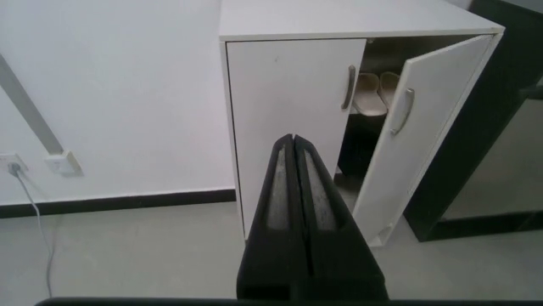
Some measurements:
Compared with the spot at pixel 30,228, is the spot at pixel 68,149 farther from the camera? no
The spot at pixel 270,105 vs the spot at pixel 60,38, which is nearer the lens? Answer in a sentence. In the depth comparison of the spot at pixel 270,105 and the spot at pixel 60,38, the closer one is the spot at pixel 270,105.
The spot at pixel 191,232 or the spot at pixel 484,187: which one is farther away from the camera? Answer in a sentence. Between the spot at pixel 191,232 and the spot at pixel 484,187, the one lying at greater depth is the spot at pixel 191,232.
What's the camera's distance to the spot at pixel 520,284? Answer in a sentence. The spot at pixel 520,284 sits 90.5 cm from the camera.
Could you work out the distance between the spot at pixel 30,228 and the spot at pixel 60,38? Answer in a sentence. A string stretched from the spot at pixel 30,228 to the spot at pixel 60,38 would measure 73.0 cm.
